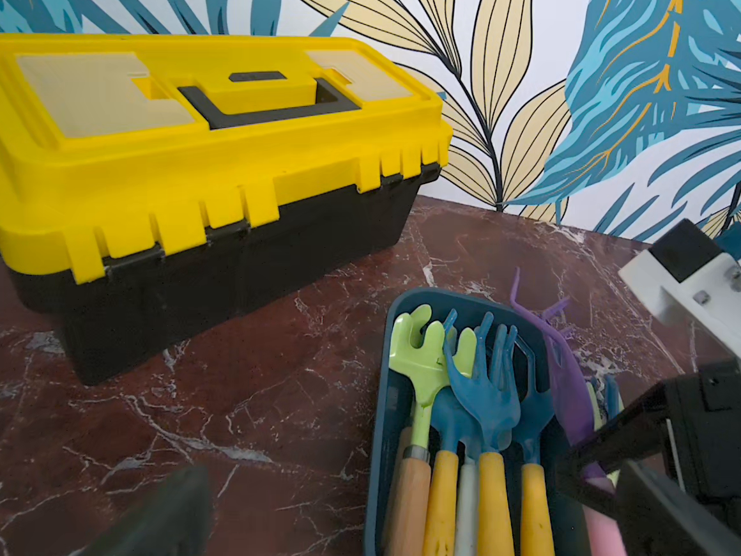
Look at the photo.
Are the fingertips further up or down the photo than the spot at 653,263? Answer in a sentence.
The fingertips are further down in the photo.

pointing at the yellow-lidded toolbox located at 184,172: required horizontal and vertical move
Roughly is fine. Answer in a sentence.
Adjust 0.13 m left and 0.01 m up.

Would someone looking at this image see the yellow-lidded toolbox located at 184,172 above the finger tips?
Yes.

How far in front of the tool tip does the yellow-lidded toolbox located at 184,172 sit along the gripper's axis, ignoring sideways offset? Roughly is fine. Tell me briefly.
Close to 0.18 m.

